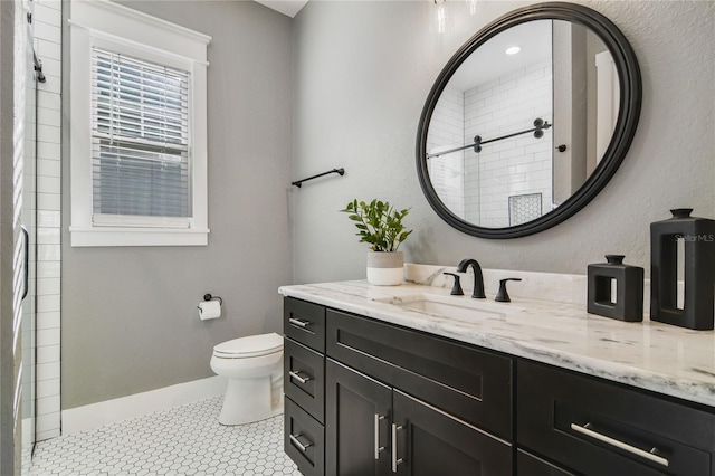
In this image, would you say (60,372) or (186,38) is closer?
(60,372)

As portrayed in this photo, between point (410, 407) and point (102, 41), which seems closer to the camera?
point (410, 407)

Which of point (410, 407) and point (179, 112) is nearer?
point (410, 407)

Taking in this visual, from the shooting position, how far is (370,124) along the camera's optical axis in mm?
2096

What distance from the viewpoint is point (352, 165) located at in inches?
87.7

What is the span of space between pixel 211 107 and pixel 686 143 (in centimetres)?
255

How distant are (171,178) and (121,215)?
39 cm

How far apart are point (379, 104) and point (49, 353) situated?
7.61 ft

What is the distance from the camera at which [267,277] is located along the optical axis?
2.71m

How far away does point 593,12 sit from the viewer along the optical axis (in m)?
1.17

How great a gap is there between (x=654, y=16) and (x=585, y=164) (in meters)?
0.46

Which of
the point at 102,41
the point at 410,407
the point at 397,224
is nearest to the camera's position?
the point at 410,407

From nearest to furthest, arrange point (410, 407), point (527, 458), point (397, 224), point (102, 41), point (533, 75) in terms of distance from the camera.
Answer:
point (527, 458) < point (410, 407) < point (533, 75) < point (397, 224) < point (102, 41)

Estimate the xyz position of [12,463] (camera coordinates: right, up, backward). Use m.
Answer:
(-0.71, -0.46, -0.71)

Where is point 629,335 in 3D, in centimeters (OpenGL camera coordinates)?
(62, -22, -78)

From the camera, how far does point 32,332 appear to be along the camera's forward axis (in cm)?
178

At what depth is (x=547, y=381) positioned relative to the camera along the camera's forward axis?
686mm

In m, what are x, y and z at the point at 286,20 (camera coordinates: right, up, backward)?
(-0.58, 1.77, -2.81)

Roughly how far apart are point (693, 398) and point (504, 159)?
1.08 metres

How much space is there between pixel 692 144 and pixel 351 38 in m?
1.89

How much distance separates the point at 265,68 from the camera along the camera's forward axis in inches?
107

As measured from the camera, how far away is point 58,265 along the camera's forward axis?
1946 mm

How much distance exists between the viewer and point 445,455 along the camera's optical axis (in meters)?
0.89
